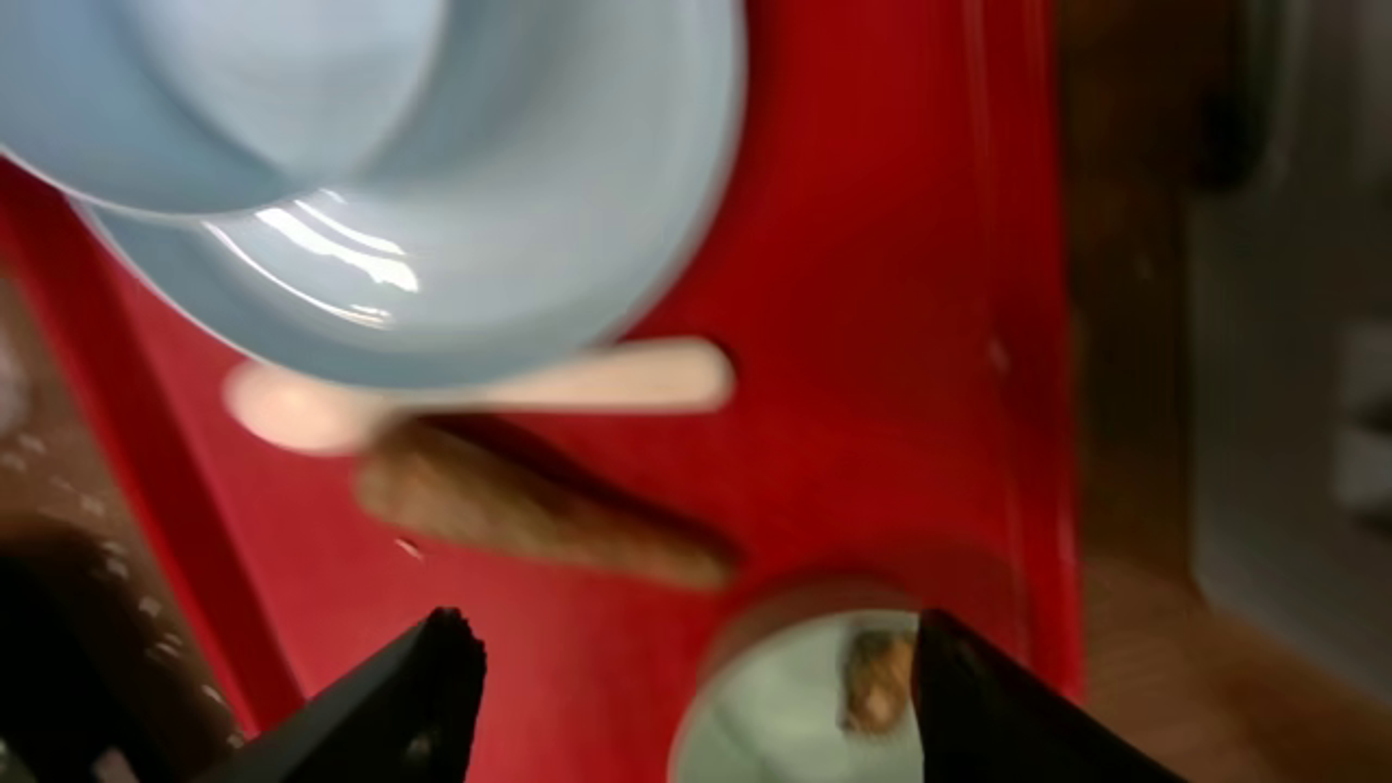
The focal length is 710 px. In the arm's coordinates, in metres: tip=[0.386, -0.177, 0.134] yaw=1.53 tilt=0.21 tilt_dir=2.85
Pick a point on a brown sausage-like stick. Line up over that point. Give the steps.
Brown sausage-like stick: pixel (442, 488)
Going straight down, the gripper lands at: (671, 391)
Gap right in the picture ≈ -0.067 m
Gap up in the picture ≈ -0.024 m
Picture right, in the arm's axes = (cos(yaw), sin(yaw)) = (cos(1.53), sin(1.53)) = (0.041, 0.999)
Picture up, in the arm's axes = (-sin(yaw), cos(yaw)) = (-0.999, 0.041)
Move = gap right × picture right + gap up × picture up = -0.067 × (0.041, 0.999) + (-0.024) × (-0.999, 0.041) = (0.021, -0.068) m
New position = tip + move = (0.386, -0.177) + (0.021, -0.068) = (0.407, -0.245) m
Distance to move = √(0.021² + (-0.068)²) = 0.071 m
Lined up to begin with (within 0.02 m)? 0.071 ≥ 0.02, so no
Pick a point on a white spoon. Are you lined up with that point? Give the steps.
White spoon: pixel (649, 377)
Going straight down, the gripper lands at: (671, 391)
Gap right in the picture ≈ -0.006 m
Gap up in the picture ≈ 0.005 m
Picture right, in the arm's axes = (cos(yaw), sin(yaw)) = (cos(1.53), sin(1.53)) = (0.041, 0.999)
Picture up, in the arm's axes = (-sin(yaw), cos(yaw)) = (-0.999, 0.041)
Move = gap right × picture right + gap up × picture up = -0.006 × (0.041, 0.999) + 0.005 × (-0.999, 0.041) = (-0.005, -0.006) m
New position = tip + move = (0.386, -0.177) + (-0.005, -0.006) = (0.381, -0.183) m
Distance to move = √((-0.005)² + (-0.006)²) = 0.008 m
Lined up (within 0.02 m)? 0.008 < 0.02, so yes
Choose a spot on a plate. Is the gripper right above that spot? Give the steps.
Plate: pixel (446, 270)
Going straight down, the gripper lands at: (671, 391)
Gap right in the picture ≈ -0.069 m
Gap up in the picture ≈ 0.037 m
Picture right, in the arm's axes = (cos(yaw), sin(yaw)) = (cos(1.53), sin(1.53)) = (0.041, 0.999)
Picture up, in the arm's axes = (-sin(yaw), cos(yaw)) = (-0.999, 0.041)
Move = gap right × picture right + gap up × picture up = -0.069 × (0.041, 0.999) + 0.037 × (-0.999, 0.041) = (-0.040, -0.067) m
New position = tip + move = (0.386, -0.177) + (-0.040, -0.067) = (0.346, -0.244) m
Distance to move = √((-0.040)² + (-0.067)²) = 0.078 m
Lined up (within 0.02 m)? 0.078 ≥ 0.02, so no
